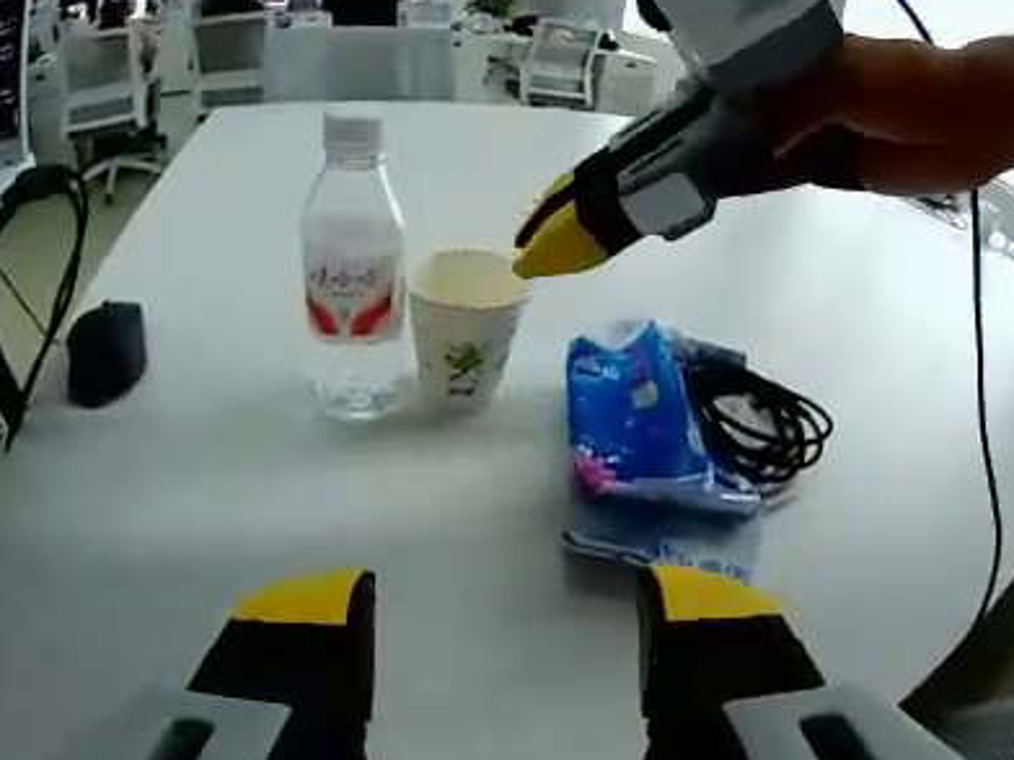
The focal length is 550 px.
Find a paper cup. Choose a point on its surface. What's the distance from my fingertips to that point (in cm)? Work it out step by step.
Where the fingertips would meet: pixel (496, 545), depth: about 12.4 cm
Paper cup: pixel (466, 327), depth: about 29.0 cm
Ahead = object depth - fingertip depth = 29.0 - 12.4 = 16.6 cm
Right of the fingertips: about -1.9 cm
Down from the fingertips: about -5.4 cm
Distance = sqrt(ahead^2 + right^2 + down^2) = sqrt(16.6^2 + (-1.9)^2 + (-5.4)^2) = 17.6 cm
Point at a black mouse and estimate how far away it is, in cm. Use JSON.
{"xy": [107, 350], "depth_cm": 28.6}
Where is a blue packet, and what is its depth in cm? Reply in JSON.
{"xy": [632, 427], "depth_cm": 30.7}
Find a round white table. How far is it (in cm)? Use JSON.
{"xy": [156, 572], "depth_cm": 20.4}
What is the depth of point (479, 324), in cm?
29.0
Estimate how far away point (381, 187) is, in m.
0.25
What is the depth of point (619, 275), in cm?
51.2
